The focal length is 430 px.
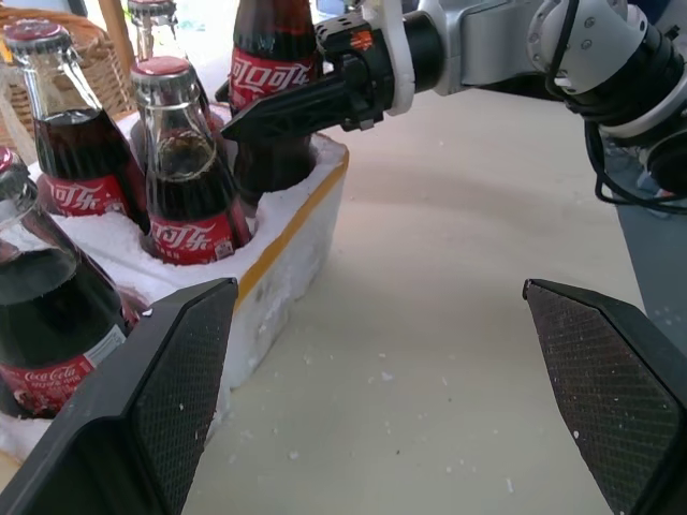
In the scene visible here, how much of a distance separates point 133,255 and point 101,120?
79 mm

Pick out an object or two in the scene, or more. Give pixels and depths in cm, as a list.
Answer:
- sixth cola bottle [272,73]: 23.7 cm

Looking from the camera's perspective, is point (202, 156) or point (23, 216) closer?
point (23, 216)

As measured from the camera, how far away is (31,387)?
168 mm

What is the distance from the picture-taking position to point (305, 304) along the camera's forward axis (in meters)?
0.327

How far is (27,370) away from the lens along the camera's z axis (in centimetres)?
16.3

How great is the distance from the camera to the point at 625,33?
237mm

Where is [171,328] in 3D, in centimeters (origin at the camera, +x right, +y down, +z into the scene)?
(-2.9, 1.2, 7.1)

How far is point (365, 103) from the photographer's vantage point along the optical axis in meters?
0.245

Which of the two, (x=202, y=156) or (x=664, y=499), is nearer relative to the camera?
(x=664, y=499)

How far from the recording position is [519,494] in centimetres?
23.2

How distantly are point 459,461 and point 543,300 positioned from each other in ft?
0.613

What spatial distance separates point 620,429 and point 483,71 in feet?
0.771

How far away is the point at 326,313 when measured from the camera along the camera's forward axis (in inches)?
12.63

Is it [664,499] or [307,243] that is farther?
[307,243]

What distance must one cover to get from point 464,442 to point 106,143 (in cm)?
27.1

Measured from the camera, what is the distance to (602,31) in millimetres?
234

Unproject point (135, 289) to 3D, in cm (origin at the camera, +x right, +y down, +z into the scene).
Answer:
(-10.5, 1.5, 21.2)
